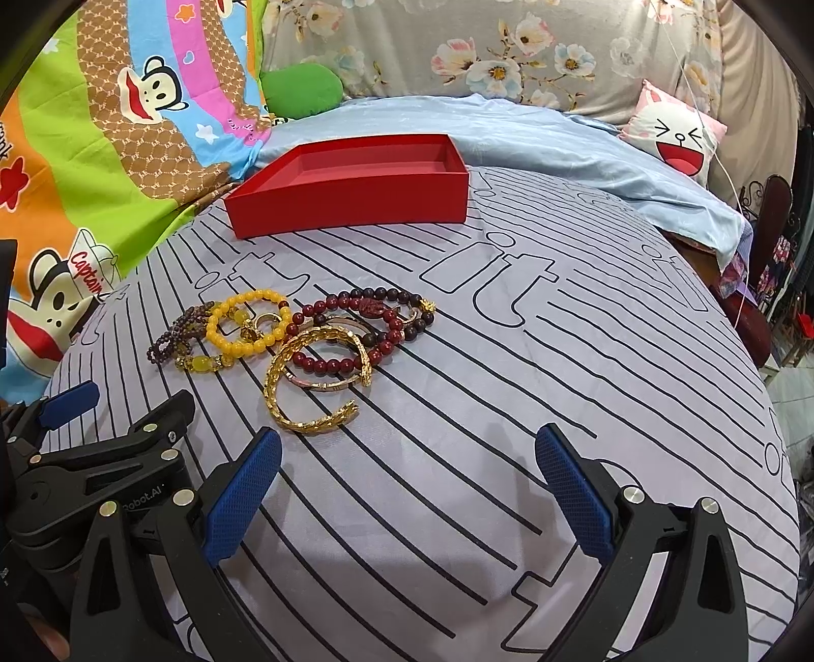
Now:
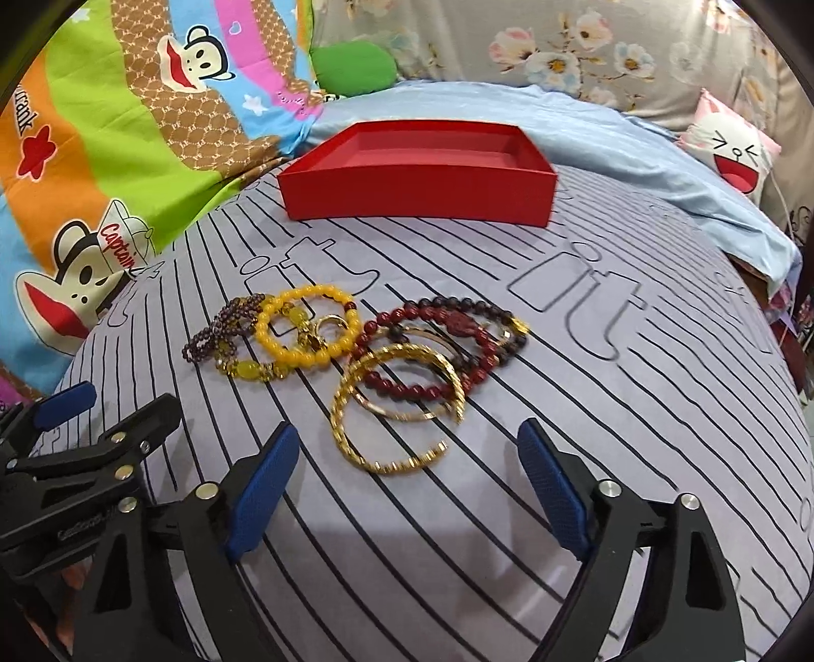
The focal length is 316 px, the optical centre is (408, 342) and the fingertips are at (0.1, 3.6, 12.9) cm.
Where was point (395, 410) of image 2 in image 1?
[318, 383]
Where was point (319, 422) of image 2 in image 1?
[258, 399]
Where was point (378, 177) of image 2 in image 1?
[309, 194]
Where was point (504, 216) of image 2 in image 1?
[424, 217]
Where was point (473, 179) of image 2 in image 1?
[395, 187]
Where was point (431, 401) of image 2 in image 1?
[347, 372]
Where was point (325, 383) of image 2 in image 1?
[262, 367]
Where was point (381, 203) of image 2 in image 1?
[315, 217]
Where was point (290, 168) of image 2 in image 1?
[236, 192]
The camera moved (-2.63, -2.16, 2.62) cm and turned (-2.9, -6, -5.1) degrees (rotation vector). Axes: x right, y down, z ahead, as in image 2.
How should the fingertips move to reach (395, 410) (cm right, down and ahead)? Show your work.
Same point in image 1: (318, 383)
Lens distortion: small
With the camera's turn undone = (318, 383) rotated by (2.9, 6, 5.1) degrees = (351, 360)
Disparity in y = 360 − 410 = -50 px
Pixels from centre = 360 − 342 = 18 px
Depth = (focal length × move down − pixels from centre × move ahead) ÷ disparity = (316 × (-2.16) − 18 × 2.62) ÷ (-50) = (-682.56 − 47.16) ÷ (-50) = -729.72 ÷ (-50) = 14.6 cm
Right of the camera = (x − centre x) × depth ÷ focal length = (395 − 408) × 14.6 ÷ 316 = -0.6 cm
Down from the camera = (y − centre y) × depth ÷ focal length = (410 − 342) × 14.6 ÷ 316 = 3.1 cm
Offset = (right, down, depth) − fingertips = (-0.6, 3.1, 14.6) − (0.1, 3.6, 12.9) = (-0.7, -0.5, 1.7) cm
Between the fingers? no
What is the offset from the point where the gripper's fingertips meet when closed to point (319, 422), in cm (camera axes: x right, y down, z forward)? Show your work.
Same point in image 1: (258, 399)
Lens distortion: small
With the camera's turn undone = (258, 399) rotated by (2.9, 6, 5.1) degrees = (294, 369)
Disparity in y = 369 − 422 = -53 px
Pixels from centre = 369 − 342 = 27 px
Depth = (focal length × move down − pixels from centre × move ahead) ÷ disparity = (316 × (-2.16) − 27 × 2.62) ÷ (-53) = (-682.56 − 70.74) ÷ (-53) = -753.3 ÷ (-53) = 14.2 cm
Right of the camera ≈ -4.2 cm
Down from the camera ≈ 3.8 cm
Offset = (right, down, depth) − fingertips = (-4.2, 3.8, 14.2) − (0.1, 3.6, 12.9) = (-4.3, 0.2, 1.3) cm
Between the fingers? maybe
